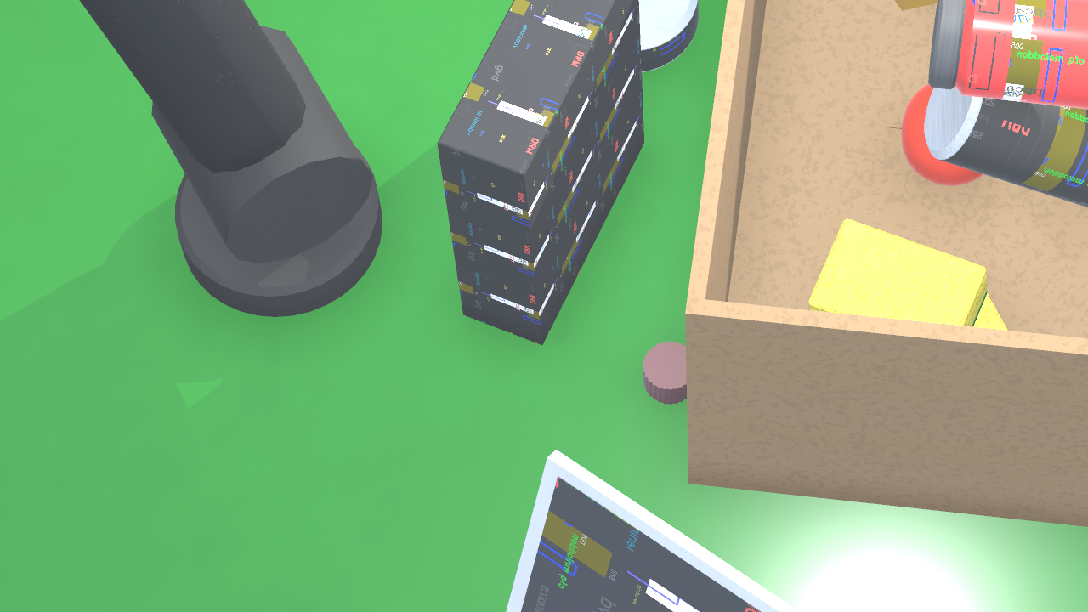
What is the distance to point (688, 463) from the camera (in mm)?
1891

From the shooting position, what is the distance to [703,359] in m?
1.767

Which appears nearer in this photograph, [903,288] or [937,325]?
[937,325]

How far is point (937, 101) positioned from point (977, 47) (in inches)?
3.98

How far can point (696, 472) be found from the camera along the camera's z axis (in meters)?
1.900

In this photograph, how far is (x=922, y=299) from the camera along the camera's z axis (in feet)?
6.178

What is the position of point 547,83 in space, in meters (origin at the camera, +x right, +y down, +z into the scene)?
(0.002, -0.124, 1.804)

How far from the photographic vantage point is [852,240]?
1.902 m

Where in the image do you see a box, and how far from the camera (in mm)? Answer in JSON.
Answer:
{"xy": [541, 155], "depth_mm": 1797}

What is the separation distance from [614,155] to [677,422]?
0.548 feet

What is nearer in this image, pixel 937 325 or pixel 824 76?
pixel 937 325

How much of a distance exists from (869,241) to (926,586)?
204 millimetres

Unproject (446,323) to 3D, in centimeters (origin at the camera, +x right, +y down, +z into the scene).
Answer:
(-5.9, 1.1, 197.3)

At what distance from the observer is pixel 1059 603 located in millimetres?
1870

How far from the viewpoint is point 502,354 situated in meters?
1.962

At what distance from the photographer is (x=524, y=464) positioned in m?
1.927

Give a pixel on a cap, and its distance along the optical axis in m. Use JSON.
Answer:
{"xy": [665, 372], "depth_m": 1.928}

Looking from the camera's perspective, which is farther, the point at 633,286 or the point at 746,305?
the point at 633,286

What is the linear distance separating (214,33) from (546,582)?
1.145ft
